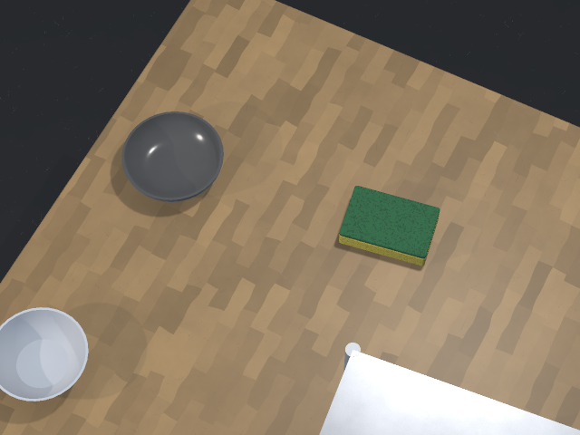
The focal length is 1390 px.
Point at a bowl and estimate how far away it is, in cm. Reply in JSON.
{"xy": [41, 353], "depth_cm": 168.5}
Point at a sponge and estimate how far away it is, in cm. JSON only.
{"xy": [389, 225], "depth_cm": 173.3}
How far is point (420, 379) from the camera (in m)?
1.32
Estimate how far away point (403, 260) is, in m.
1.74
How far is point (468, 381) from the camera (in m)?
1.67
